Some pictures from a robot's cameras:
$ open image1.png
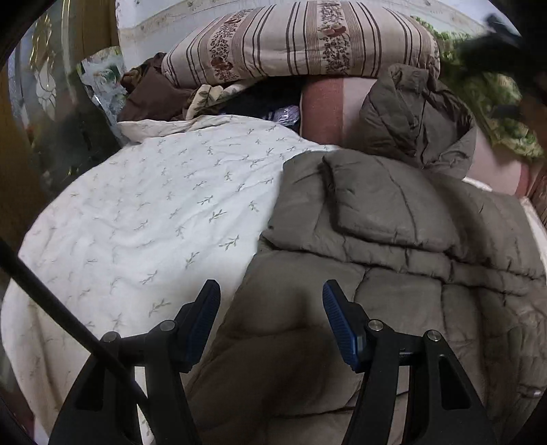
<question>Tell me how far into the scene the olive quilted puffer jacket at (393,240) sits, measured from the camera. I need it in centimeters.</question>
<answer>15.9 cm</answer>
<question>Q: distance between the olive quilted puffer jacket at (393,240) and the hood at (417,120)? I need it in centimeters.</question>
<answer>35.4 cm</answer>
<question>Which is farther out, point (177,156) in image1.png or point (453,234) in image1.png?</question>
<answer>point (177,156) in image1.png</answer>
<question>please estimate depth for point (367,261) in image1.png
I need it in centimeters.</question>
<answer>17.2 cm</answer>
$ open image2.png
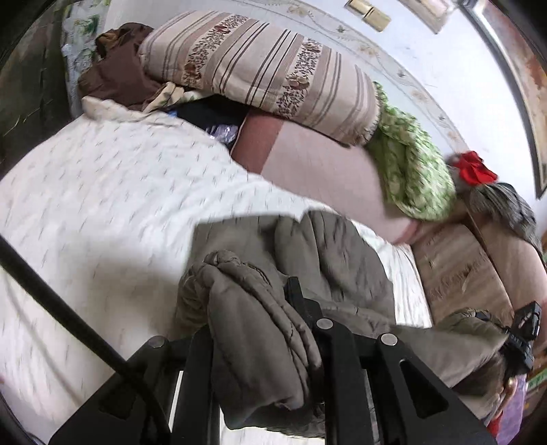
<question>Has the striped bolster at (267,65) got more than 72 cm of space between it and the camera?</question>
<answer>no</answer>
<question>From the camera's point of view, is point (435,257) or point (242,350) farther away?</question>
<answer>point (435,257)</answer>
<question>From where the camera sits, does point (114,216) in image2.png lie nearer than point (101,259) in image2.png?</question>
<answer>no</answer>
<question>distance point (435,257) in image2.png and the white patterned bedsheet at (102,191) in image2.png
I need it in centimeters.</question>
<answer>112.9 cm</answer>
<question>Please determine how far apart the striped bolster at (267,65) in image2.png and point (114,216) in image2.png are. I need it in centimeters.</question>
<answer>51.3 cm</answer>
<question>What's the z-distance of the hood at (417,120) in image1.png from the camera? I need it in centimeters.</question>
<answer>32.2 cm</answer>
